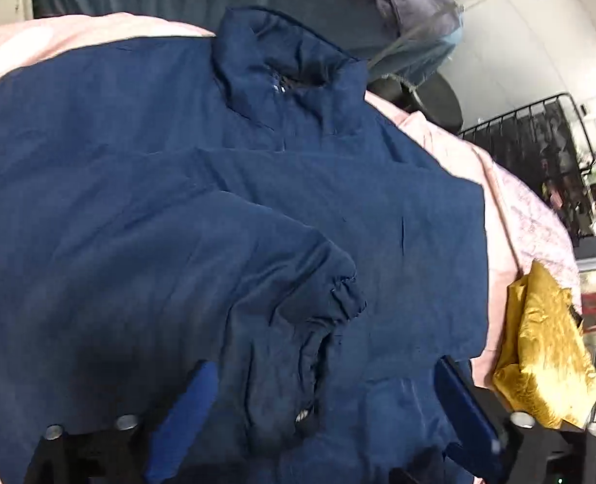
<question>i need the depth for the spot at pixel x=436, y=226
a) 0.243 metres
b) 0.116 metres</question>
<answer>a)</answer>
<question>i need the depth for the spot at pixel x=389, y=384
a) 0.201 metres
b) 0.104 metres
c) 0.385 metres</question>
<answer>a)</answer>
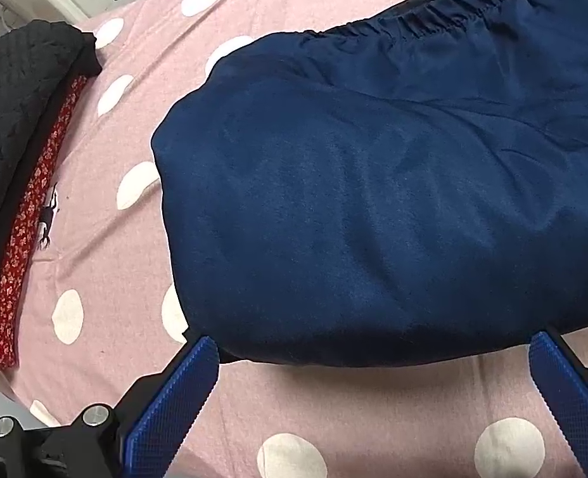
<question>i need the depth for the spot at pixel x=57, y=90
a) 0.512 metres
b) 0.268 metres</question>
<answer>a)</answer>
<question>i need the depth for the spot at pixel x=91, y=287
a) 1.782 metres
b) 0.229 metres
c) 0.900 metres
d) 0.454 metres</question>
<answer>d)</answer>
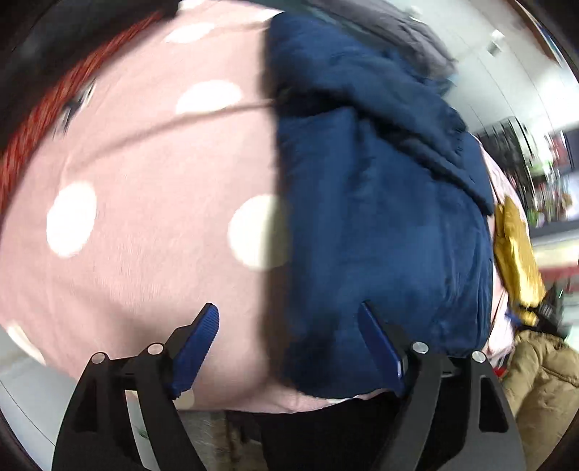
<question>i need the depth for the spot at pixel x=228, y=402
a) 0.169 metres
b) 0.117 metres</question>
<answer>a)</answer>
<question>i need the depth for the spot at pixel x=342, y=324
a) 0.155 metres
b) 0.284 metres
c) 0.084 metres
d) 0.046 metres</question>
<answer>a)</answer>
